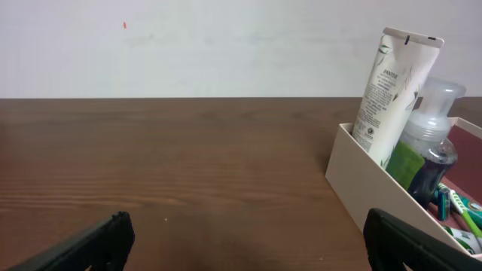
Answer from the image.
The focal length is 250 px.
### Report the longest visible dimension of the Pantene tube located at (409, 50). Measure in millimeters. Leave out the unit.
127

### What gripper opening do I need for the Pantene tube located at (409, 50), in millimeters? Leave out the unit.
55

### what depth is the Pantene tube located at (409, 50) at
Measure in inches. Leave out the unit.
9.3

